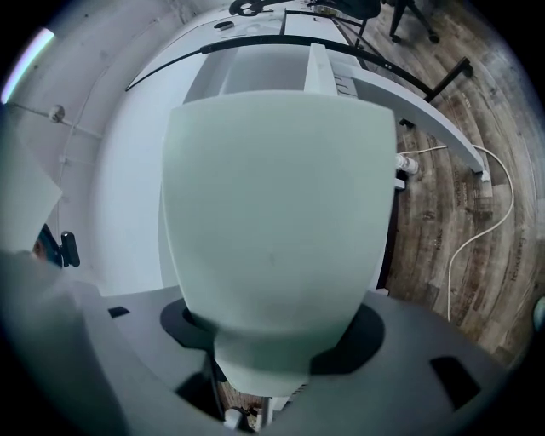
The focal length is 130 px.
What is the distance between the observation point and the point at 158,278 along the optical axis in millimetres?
634

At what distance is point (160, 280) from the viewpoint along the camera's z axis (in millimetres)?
637

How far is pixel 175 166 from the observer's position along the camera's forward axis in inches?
1.84

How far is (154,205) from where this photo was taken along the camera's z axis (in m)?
0.623
